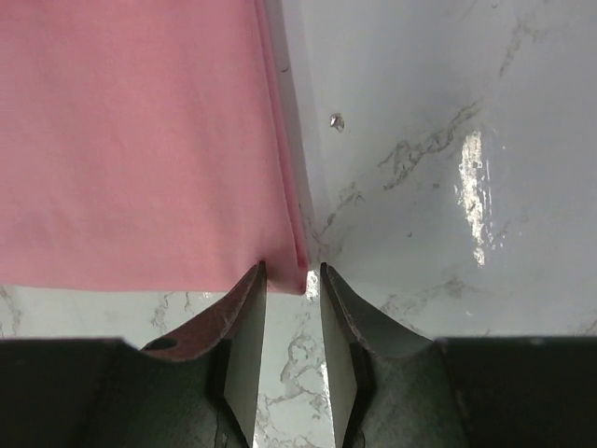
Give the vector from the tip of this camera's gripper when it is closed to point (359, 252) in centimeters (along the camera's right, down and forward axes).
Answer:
(2.7, -1.0, -0.1)

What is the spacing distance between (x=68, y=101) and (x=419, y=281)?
0.166 meters

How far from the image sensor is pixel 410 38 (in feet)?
0.384

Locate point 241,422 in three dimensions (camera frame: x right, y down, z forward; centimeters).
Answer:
(-1.3, 4.7, 8.7)

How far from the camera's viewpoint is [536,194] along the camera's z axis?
121mm

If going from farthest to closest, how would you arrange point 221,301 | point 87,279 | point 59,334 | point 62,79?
1. point 59,334
2. point 87,279
3. point 62,79
4. point 221,301

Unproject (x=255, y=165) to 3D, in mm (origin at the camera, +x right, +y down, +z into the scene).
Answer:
(-16, -23, 143)

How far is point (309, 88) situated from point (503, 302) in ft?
0.355

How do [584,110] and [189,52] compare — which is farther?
[189,52]

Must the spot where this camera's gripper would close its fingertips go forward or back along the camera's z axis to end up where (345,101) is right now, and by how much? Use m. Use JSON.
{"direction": "back", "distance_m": 0.019}

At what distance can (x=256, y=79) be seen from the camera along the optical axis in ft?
0.431

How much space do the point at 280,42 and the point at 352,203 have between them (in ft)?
0.210

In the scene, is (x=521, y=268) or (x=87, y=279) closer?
(x=521, y=268)

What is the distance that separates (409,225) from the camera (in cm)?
13.8

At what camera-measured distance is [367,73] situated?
12.4 cm

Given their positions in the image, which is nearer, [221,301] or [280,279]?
[221,301]

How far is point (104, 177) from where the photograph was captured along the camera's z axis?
165 millimetres

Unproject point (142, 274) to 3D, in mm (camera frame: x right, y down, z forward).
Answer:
(-77, 25, 182)

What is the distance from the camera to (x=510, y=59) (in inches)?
4.36

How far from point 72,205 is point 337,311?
0.483ft

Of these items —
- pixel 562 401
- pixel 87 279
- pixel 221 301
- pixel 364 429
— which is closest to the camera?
pixel 562 401

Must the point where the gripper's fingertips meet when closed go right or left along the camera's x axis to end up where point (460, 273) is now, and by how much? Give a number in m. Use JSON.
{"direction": "right", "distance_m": 0.064}

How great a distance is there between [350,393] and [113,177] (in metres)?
0.142

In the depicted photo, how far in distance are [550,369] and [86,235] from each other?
196mm

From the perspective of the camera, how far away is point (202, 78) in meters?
0.137

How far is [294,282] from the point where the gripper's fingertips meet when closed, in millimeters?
9

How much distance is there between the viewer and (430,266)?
141 millimetres
